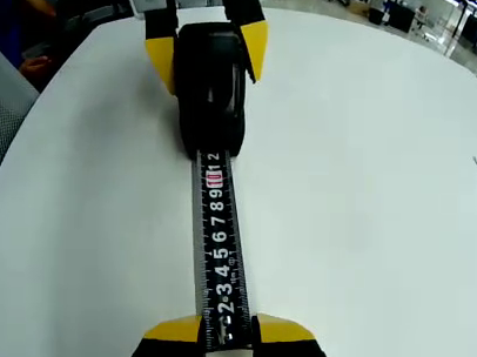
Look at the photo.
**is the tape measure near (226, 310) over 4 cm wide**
No

